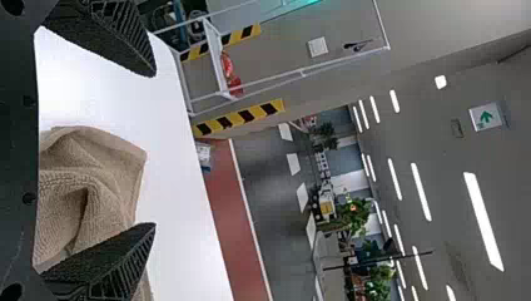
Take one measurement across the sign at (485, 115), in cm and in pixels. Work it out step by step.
Physical span: about 21.3 cm
Edge pixels: (483, 106), (489, 128)
Span in the image = sqrt((489 - 483)^2 + (128 - 106)^2) = 23 px
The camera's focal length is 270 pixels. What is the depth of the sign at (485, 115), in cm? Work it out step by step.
Distance = focal length * physical span / span in the image = 270 * 21.3 / 23 = 250.0 cm
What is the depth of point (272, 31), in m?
2.084
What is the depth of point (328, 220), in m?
8.672
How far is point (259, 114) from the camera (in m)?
2.120
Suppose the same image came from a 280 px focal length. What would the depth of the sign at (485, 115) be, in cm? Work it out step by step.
Distance = focal length * physical span / span in the image = 280 * 21.3 / 23 = 259.3 cm
